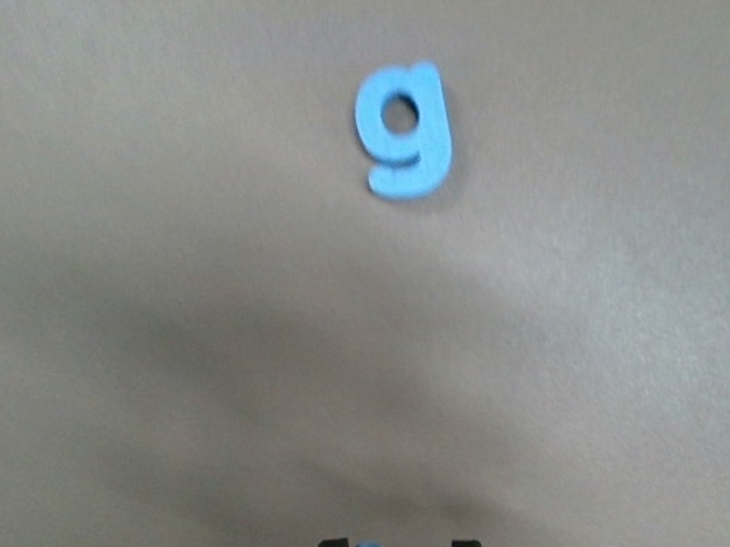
<question>For a two-finger grasp, how wide is the blue letter?</question>
<answer>2.2 cm</answer>
<question>What size is the blue letter along its longest edge?</question>
<answer>3.4 cm</answer>
<question>For this image, determine the depth of the blue letter.</question>
<answer>16.7 cm</answer>
